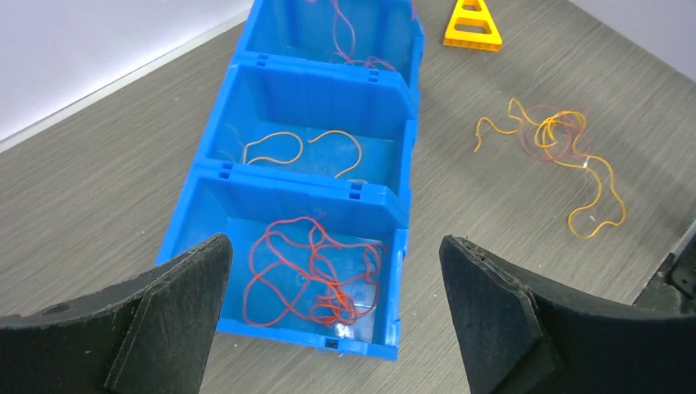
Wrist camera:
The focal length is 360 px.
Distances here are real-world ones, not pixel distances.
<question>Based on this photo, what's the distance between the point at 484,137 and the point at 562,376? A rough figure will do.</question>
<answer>Just about 50 cm.</answer>
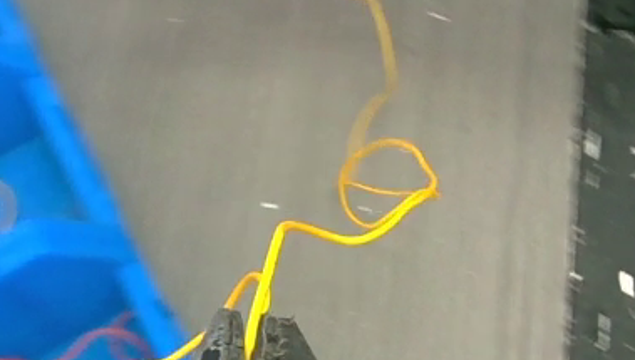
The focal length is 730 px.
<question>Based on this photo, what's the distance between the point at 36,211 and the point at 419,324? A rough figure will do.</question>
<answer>Just about 27 cm.</answer>
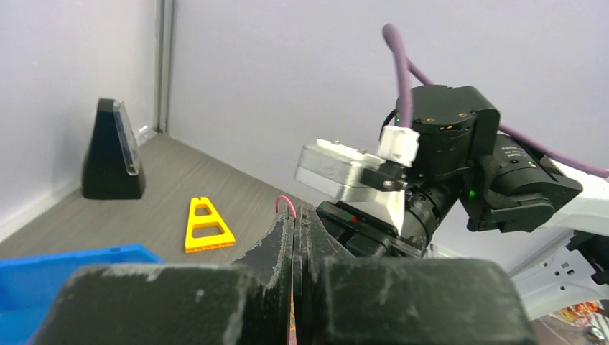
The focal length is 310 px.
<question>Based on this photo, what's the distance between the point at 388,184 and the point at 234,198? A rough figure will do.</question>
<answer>Just about 60 cm.</answer>
